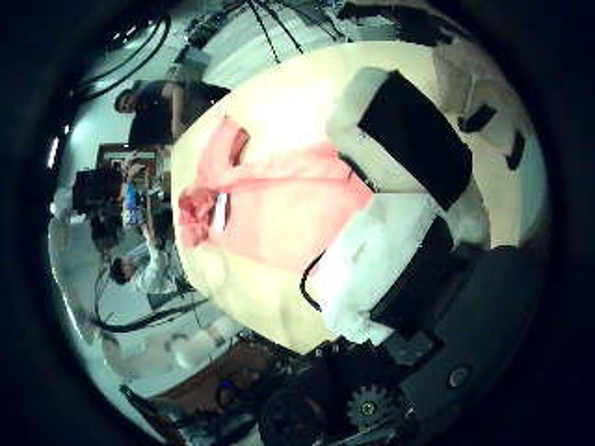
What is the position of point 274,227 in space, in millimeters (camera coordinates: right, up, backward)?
(-34, -15, -258)

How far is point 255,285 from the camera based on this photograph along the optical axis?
1.105ft

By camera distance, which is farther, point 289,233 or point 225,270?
point 225,270

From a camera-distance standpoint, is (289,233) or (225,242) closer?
(289,233)

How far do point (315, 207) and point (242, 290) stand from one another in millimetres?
333

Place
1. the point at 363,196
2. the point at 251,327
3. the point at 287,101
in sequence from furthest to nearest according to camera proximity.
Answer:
the point at 251,327, the point at 287,101, the point at 363,196

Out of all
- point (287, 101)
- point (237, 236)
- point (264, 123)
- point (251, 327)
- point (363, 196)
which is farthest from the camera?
point (251, 327)

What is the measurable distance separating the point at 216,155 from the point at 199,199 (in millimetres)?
145

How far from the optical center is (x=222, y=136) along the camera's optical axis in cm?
32.5

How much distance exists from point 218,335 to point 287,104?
0.719m

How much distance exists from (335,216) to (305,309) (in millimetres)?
216

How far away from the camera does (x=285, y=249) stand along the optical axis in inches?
9.83

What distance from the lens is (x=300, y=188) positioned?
0.738 ft

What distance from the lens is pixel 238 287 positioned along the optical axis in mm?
377

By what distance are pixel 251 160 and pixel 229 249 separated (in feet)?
0.722

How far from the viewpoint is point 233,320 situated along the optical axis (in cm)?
45.6

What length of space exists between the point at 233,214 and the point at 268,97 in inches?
11.11

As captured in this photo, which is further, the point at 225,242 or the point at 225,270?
the point at 225,270

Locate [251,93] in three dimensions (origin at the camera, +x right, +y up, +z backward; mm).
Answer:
(-100, 310, -262)

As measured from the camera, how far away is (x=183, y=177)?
1.588 ft

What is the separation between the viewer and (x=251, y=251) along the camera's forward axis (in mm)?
290

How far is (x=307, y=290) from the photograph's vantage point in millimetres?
262

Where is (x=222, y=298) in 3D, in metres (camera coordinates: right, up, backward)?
(-0.266, -0.298, -0.451)
